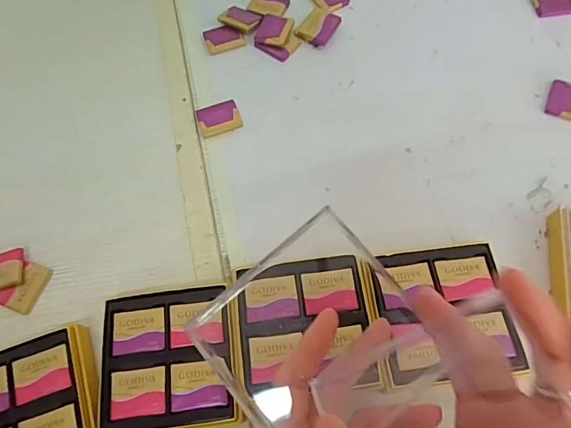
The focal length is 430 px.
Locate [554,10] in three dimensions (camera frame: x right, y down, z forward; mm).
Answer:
(282, -214, 457)

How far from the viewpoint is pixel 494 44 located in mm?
442

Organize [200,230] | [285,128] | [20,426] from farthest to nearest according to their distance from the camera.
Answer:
[285,128], [200,230], [20,426]

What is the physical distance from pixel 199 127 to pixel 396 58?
0.213 metres

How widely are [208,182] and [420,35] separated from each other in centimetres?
27.2

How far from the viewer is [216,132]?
0.411m

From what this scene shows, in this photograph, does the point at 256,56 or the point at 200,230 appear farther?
the point at 256,56

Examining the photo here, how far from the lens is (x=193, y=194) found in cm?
38.9

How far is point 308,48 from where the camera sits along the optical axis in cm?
44.7

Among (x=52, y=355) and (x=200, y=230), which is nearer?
(x=52, y=355)

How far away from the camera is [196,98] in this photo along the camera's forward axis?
1.413 feet

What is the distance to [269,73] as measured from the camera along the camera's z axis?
1.431 feet

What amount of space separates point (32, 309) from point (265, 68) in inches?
12.08

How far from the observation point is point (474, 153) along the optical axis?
391 mm

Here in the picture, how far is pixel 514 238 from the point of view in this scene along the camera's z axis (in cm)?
35.5

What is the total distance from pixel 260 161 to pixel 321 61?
0.430ft

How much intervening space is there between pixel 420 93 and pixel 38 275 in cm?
38.5

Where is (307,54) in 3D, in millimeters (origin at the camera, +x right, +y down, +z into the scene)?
(23, -165, 445)

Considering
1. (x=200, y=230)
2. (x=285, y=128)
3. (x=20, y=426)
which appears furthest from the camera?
(x=285, y=128)

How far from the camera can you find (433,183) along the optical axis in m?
0.384

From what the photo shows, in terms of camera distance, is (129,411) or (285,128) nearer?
(129,411)

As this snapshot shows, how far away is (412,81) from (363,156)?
0.103 m

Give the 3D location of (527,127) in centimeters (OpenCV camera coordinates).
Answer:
(22.2, -8.0, 39.8)
